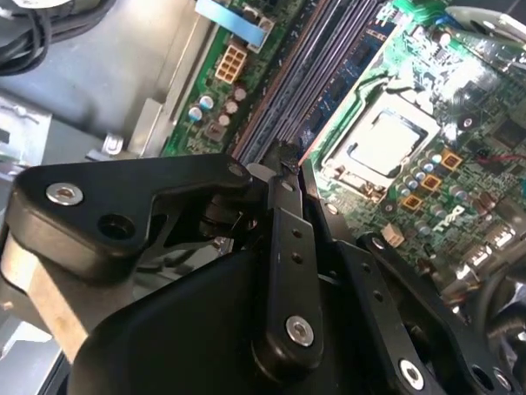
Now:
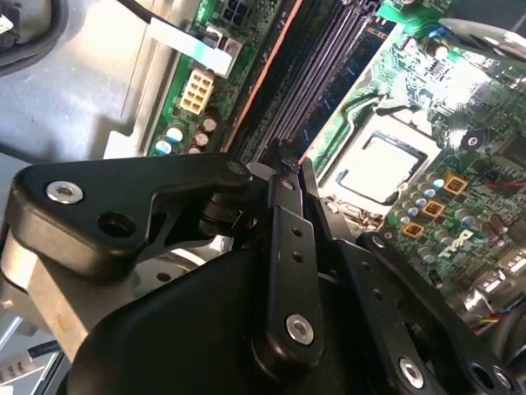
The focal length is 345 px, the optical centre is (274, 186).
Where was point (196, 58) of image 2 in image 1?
[234, 32]
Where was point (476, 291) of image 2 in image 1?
[466, 265]
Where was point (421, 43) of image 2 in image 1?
[427, 30]
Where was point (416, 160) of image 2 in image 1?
[417, 137]
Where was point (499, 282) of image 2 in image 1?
[486, 256]
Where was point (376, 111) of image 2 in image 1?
[385, 90]
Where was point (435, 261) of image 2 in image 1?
[429, 234]
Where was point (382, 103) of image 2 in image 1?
[391, 84]
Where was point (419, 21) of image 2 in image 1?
[427, 11]
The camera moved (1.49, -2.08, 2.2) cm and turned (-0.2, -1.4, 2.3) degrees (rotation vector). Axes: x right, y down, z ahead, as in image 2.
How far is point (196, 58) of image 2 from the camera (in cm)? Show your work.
Match in image 1: (234, 32)
Lens distortion: small
Without the rotation = (234, 32) rotated by (0.2, 1.4, -2.3) degrees = (236, 33)
Parallax in x = 236 - 196 = 40 px
Pixels from centre = 236 - 274 = -38 px
Depth = (focal length · move right - pixels from centre · move ahead) / parallax = (345 · 1.49 - (-38) · 2.2) / 40 = (514.05 - (-83.6)) / 40 = 597.65 / 40 = 14.9 cm
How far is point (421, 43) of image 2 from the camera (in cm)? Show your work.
Match in image 1: (427, 30)
Lens distortion: small
Without the rotation = (427, 30) rotated by (0.2, 1.4, -2.3) degrees = (431, 21)
Parallax in y = 21 - 43 = -22 px
Pixels from centre = 21 - 186 = -165 px
Depth = (focal length · move down - pixels from centre · move ahead) / parallax = (345 · (-2.08) - (-165) · 2.2) / (-22) = (-717.6 - (-363)) / (-22) = -354.6 / (-22) = 16.1 cm
